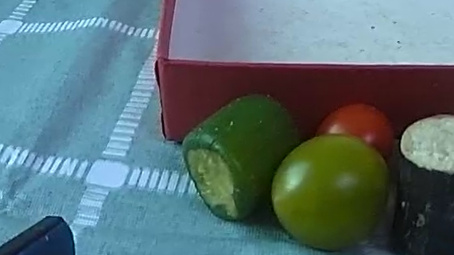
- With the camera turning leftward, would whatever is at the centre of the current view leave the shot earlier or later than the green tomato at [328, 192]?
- later
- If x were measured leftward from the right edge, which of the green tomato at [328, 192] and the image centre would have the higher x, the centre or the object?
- the centre
